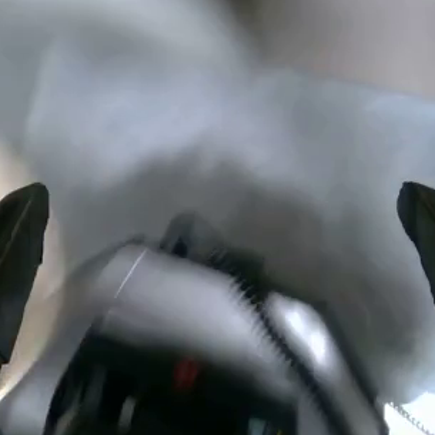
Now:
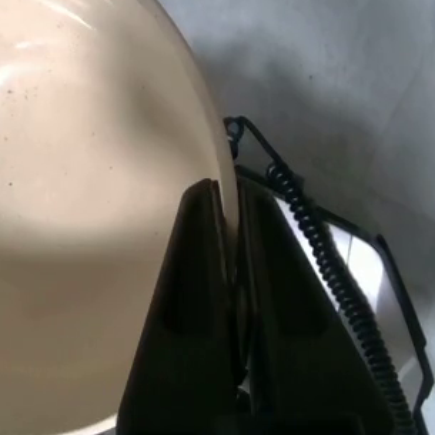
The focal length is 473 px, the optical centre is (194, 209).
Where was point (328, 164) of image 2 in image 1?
[286, 242]
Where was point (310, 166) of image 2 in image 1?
[270, 245]
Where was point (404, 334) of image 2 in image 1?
[353, 388]
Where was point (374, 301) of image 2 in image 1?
[321, 360]
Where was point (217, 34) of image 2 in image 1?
[177, 142]
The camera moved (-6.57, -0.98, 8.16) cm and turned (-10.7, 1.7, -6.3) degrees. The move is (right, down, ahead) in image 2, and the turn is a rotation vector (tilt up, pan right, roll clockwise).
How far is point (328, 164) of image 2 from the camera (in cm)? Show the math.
In image 1: (286, 242)
Lens distortion: small
Corrected for the turn = (286, 242) rotated by (10.7, -1.7, 6.3) degrees = (272, 163)
Parallax in x = 272 − 328 = -56 px
Pixels from centre = 272 − 194 = 78 px
Depth = (focal length × move right − pixels from centre × move ahead) / parallax = (473 × (-6.57) − 78 × 8.16) / (-56) = (-3107.61 − 636.48) / (-56) = -3744.09 / (-56) = 66.9 cm
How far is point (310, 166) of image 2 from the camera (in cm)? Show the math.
In image 1: (270, 245)
Lens distortion: small
Corrected for the turn = (270, 245) rotated by (10.7, -1.7, 6.3) degrees = (256, 164)
Parallax in x = 256 − 310 = -54 px
Pixels from centre = 256 − 194 = 62 px
Depth = (focal length × move right − pixels from centre × move ahead) / parallax = (473 × (-6.57) − 62 × 8.16) / (-54) = (-3107.61 − 505.92) / (-54) = -3613.53 / (-54) = 66.9 cm
